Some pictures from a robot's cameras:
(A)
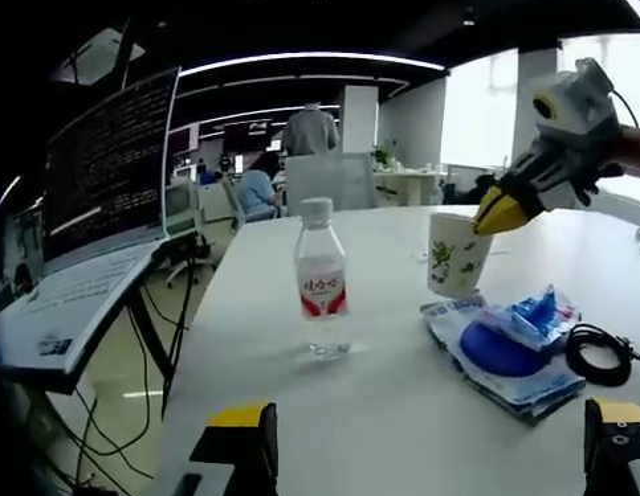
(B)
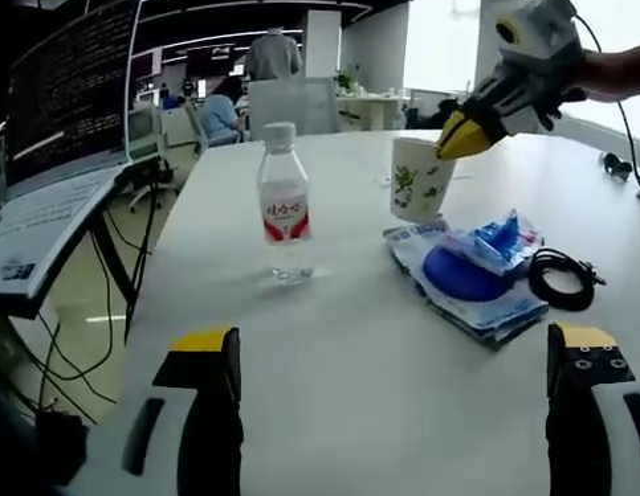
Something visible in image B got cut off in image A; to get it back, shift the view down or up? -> down
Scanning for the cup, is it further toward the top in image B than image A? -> yes
